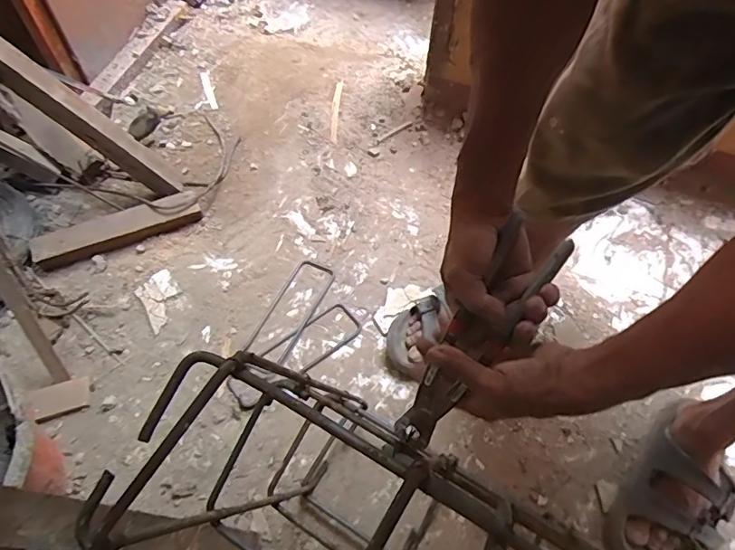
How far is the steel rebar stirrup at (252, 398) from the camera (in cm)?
87.0
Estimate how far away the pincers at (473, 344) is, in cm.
43.7
